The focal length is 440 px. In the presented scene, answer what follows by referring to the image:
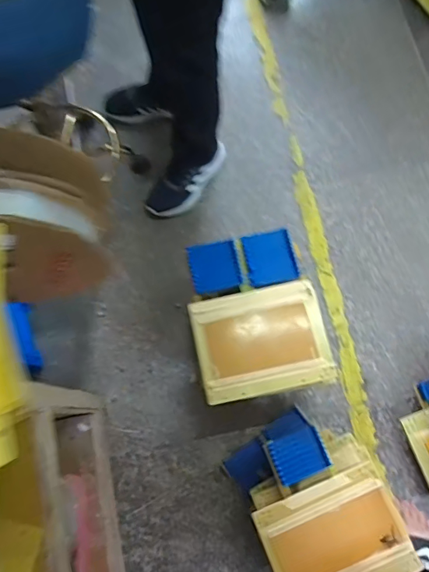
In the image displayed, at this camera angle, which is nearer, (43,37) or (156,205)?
(43,37)

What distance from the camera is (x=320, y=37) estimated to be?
4.621ft

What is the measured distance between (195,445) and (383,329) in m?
0.550

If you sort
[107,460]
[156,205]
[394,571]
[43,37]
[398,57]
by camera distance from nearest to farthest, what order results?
1. [43,37]
2. [394,571]
3. [107,460]
4. [156,205]
5. [398,57]

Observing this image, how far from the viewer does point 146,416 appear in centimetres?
107.5

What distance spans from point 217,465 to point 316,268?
55.3 centimetres

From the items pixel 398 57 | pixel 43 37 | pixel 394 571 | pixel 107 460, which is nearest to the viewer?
pixel 43 37

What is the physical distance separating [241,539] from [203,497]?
0.406 feet

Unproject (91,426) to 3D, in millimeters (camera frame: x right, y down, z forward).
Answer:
(-271, 311, 979)

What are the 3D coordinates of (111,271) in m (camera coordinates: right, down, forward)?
(-0.267, -0.039, 1.151)

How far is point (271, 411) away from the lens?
1056 mm

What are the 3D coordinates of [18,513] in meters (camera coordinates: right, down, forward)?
(-0.292, 0.339, 0.660)

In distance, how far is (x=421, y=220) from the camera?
1.214m

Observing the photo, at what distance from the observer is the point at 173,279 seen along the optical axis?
1160 mm

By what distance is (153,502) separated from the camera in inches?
40.27

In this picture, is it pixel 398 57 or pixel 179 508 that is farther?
pixel 398 57

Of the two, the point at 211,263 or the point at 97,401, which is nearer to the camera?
the point at 211,263

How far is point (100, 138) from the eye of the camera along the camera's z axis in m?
1.259

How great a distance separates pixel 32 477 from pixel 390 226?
3.382 ft

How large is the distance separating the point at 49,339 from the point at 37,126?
0.501 metres

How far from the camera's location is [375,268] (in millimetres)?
1176

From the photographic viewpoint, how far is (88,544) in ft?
2.938

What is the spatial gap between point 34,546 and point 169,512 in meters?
0.428
